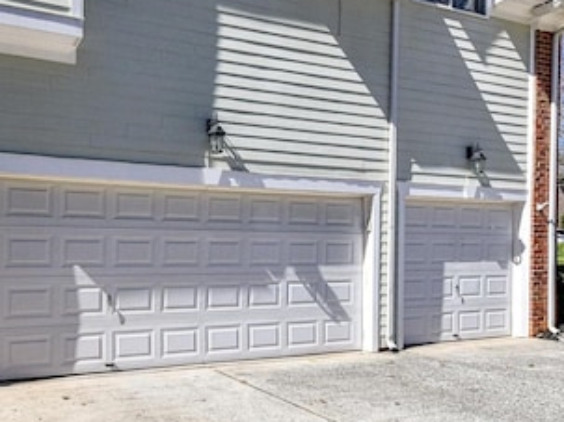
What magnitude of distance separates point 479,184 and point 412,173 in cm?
132

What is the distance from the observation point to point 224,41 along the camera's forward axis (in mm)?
7323

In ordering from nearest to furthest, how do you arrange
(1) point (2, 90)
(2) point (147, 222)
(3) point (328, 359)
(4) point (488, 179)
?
(1) point (2, 90) < (2) point (147, 222) < (3) point (328, 359) < (4) point (488, 179)

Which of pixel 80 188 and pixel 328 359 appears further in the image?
pixel 328 359

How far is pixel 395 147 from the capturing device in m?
8.90

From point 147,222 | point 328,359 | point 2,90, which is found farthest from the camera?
point 328,359

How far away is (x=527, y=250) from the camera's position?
10528mm

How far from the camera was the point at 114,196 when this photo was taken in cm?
671

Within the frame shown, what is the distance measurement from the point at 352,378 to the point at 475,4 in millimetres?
6022

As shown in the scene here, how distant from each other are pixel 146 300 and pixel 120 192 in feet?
4.08

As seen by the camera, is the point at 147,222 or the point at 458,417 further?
the point at 147,222

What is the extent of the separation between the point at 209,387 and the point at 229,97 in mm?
3283

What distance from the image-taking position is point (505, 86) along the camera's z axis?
10.2 meters

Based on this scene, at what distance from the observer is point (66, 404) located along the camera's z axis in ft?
17.9

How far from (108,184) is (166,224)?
847 millimetres

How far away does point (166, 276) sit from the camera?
708 cm

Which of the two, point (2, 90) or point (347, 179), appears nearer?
point (2, 90)

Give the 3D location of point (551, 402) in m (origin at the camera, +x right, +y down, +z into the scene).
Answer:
(2.55, 1.86, 6.63)

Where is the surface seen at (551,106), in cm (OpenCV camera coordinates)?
(411, -163, 1071)

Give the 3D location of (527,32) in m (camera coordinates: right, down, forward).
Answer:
(3.68, -2.75, 10.48)

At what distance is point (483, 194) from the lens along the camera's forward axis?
995 centimetres

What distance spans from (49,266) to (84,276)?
39 centimetres

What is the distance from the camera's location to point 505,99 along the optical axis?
10.2 metres
